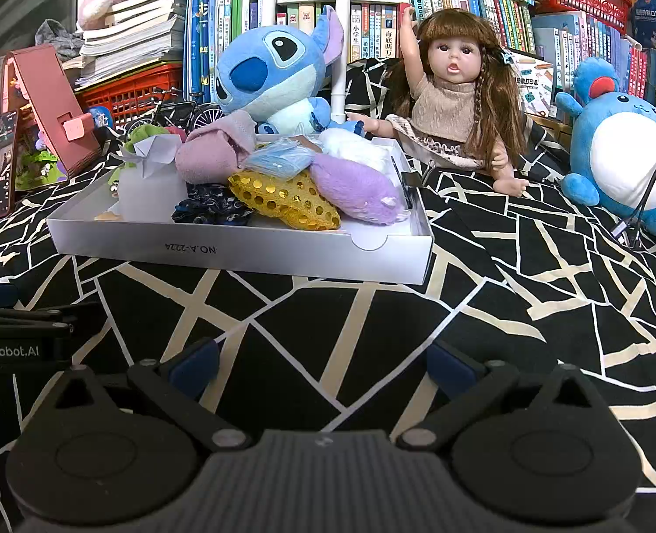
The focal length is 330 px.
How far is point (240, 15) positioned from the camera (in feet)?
1.248

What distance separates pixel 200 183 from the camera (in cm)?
22.6

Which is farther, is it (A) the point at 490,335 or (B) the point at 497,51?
(B) the point at 497,51

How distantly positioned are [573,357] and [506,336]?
0.049 metres

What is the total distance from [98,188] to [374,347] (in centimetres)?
29.6

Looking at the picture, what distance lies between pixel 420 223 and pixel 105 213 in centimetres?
27.8

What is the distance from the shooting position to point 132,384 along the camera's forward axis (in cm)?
6.8

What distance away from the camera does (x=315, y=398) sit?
13.5cm

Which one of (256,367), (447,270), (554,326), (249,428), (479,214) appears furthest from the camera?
(479,214)

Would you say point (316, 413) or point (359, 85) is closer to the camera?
point (316, 413)

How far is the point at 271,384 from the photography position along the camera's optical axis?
0.140 metres

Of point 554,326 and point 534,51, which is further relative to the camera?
point 534,51

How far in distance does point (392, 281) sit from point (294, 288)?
0.195 ft

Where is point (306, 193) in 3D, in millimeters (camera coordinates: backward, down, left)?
(-215, -49, 14)

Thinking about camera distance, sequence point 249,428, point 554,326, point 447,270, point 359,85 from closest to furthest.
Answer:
point 249,428 < point 554,326 < point 447,270 < point 359,85

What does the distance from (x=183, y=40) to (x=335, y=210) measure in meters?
0.431

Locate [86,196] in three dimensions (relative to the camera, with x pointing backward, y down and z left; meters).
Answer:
(-0.244, -0.066, 0.230)

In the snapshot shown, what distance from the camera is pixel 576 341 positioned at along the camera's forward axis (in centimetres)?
15.7

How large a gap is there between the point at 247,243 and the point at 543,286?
0.205m

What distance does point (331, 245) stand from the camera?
184 millimetres

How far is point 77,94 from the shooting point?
0.391 metres

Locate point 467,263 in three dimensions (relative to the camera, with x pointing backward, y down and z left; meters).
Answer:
(-0.217, -0.002, -0.099)

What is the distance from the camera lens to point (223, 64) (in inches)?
12.70
